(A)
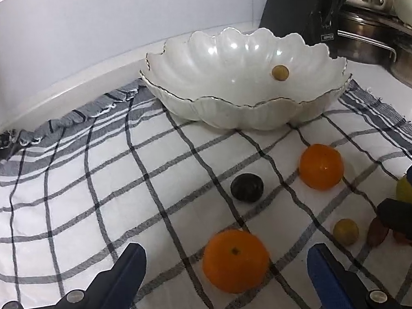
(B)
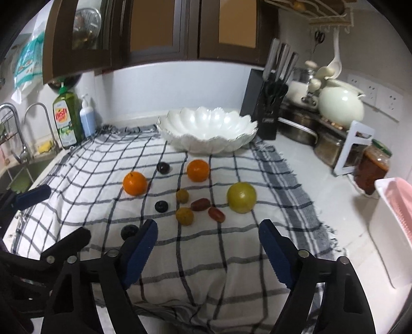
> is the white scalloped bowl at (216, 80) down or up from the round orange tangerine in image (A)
up
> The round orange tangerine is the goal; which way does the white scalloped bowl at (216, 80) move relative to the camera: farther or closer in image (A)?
closer
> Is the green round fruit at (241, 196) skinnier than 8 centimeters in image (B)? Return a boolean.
true
